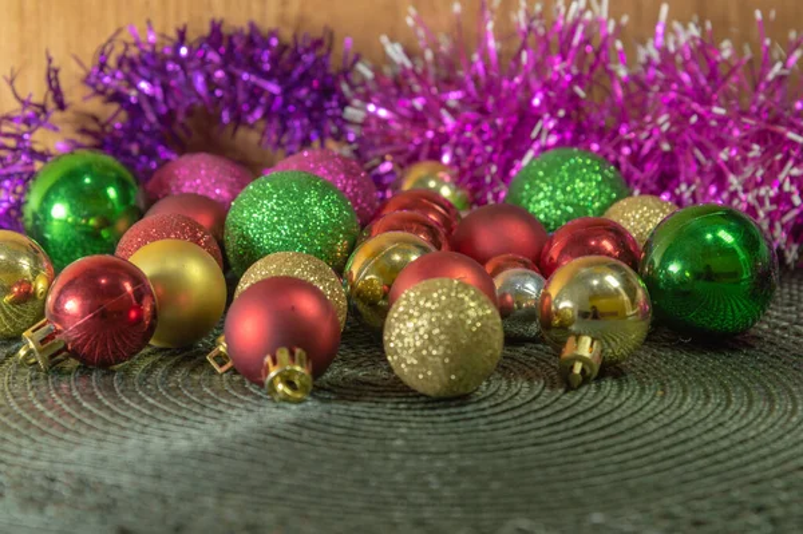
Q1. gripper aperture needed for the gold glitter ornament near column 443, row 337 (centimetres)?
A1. 3.0 cm.

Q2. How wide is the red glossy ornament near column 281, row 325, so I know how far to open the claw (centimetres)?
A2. 2.9 cm.

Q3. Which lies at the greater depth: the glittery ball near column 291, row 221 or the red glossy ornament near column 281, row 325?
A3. The glittery ball.

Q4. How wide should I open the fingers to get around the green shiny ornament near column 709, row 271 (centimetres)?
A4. 3.9 cm.

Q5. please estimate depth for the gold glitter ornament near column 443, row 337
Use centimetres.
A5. 37.1 cm.

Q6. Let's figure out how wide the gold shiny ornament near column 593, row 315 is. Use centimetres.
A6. 3.0 cm.

